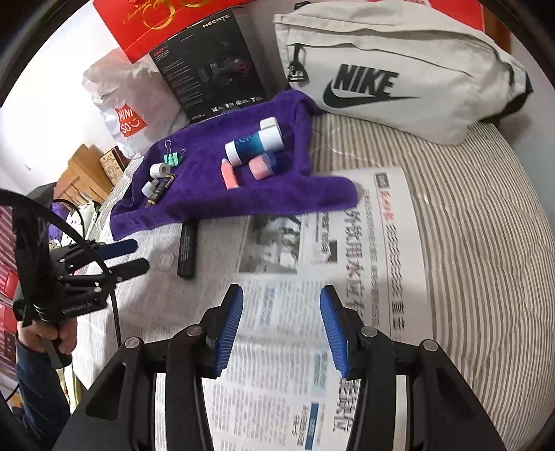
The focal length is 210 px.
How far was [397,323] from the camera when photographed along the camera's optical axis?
0.139 m

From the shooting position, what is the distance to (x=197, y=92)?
14.61 inches

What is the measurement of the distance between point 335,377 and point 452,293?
0.397ft

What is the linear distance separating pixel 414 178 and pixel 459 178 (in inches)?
2.68

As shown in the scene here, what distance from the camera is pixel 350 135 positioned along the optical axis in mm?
268

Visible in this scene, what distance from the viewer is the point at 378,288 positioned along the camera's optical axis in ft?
0.525

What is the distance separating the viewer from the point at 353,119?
0.286m

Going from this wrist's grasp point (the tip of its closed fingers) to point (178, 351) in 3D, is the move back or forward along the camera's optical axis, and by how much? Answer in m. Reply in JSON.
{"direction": "back", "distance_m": 0.067}

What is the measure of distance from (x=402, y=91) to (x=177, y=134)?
0.406 m

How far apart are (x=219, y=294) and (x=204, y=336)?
131 mm

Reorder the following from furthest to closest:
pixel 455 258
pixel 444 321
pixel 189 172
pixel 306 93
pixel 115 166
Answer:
1. pixel 115 166
2. pixel 189 172
3. pixel 306 93
4. pixel 455 258
5. pixel 444 321

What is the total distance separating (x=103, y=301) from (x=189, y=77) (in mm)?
447

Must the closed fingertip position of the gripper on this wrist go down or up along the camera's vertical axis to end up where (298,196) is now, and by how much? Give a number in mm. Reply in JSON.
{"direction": "up", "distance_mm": 74}

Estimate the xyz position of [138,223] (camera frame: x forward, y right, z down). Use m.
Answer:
(0.280, -0.224, -0.019)

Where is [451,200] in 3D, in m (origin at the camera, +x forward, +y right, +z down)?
(0.177, 0.186, -0.039)

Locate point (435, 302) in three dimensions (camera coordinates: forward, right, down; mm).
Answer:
(138, 129, 55)

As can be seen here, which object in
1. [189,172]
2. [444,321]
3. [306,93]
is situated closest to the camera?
[444,321]

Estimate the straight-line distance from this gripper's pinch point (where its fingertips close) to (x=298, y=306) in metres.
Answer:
0.051

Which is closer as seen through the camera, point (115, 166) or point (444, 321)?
point (444, 321)

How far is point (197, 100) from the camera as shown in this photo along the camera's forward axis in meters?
0.389

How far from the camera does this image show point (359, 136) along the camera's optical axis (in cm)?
26.2

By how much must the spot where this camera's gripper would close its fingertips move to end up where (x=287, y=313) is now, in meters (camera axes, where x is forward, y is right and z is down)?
(0.043, 0.004, 0.028)

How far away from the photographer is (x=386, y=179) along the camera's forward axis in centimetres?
20.1

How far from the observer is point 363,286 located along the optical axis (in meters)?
0.165

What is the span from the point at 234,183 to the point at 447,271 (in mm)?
253

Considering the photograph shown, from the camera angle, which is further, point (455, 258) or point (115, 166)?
point (115, 166)

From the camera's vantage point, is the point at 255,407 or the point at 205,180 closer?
the point at 255,407
